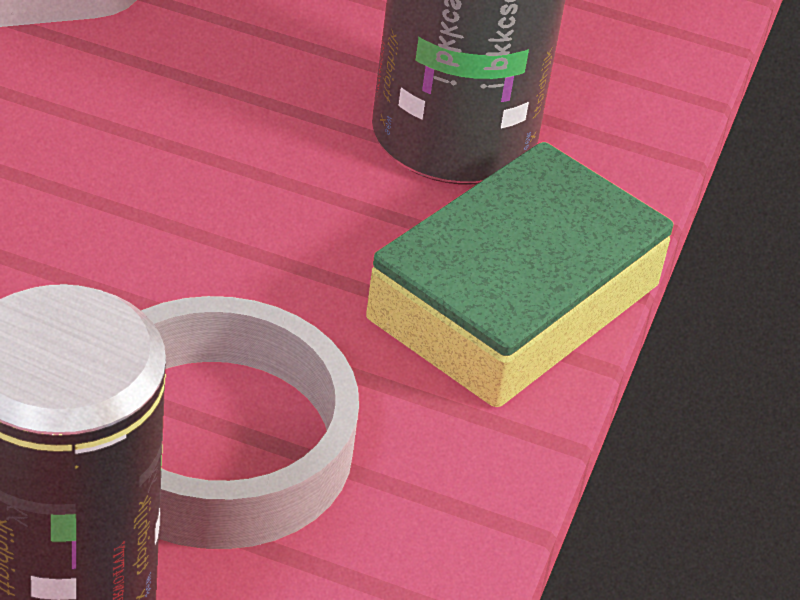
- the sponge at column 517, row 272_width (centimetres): 7
